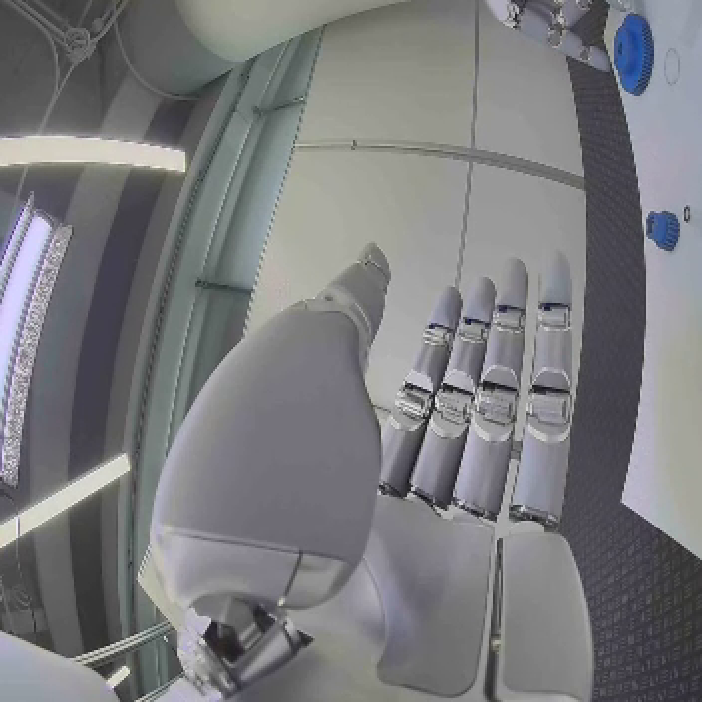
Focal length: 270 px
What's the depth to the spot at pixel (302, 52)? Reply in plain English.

The spot at pixel (302, 52) has a depth from the camera of 171 centimetres.

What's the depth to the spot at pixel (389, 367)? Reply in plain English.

The spot at pixel (389, 367) has a depth from the camera of 99 centimetres.

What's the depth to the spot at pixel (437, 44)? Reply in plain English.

The spot at pixel (437, 44) has a depth from the camera of 102 centimetres.

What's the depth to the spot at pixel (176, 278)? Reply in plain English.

The spot at pixel (176, 278) has a depth from the camera of 145 centimetres.

